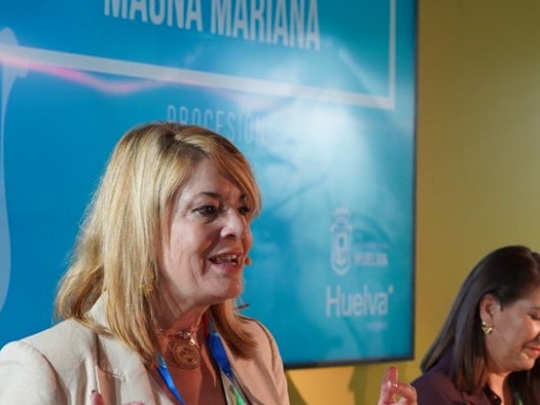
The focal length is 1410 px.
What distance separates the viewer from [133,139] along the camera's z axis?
253 cm

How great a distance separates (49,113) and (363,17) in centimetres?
140

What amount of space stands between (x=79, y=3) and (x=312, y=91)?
98 centimetres

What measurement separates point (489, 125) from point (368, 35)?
87cm

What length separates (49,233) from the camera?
376 cm

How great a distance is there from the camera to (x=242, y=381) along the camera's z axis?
2.61 meters

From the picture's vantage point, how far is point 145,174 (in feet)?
8.13

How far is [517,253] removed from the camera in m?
3.98

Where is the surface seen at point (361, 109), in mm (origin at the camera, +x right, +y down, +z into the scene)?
(307, -312, 4757)

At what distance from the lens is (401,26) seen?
4.93 meters

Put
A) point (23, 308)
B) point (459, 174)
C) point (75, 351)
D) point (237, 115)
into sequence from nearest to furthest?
point (75, 351) → point (23, 308) → point (237, 115) → point (459, 174)

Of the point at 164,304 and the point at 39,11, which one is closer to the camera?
the point at 164,304

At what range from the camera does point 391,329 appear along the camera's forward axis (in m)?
4.89

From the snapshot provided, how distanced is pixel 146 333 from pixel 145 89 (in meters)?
1.71

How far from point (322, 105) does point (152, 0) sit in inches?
30.6

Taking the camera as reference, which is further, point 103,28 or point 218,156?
point 103,28

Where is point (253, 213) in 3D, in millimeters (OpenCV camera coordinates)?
(-29, 20, 2544)

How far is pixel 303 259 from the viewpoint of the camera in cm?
456

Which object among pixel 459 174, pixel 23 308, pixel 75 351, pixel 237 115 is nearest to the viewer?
pixel 75 351

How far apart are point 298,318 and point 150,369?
82.1 inches

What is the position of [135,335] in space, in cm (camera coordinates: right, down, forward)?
(-23, 23, 244)

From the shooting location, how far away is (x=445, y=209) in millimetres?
5224

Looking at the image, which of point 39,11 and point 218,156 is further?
point 39,11
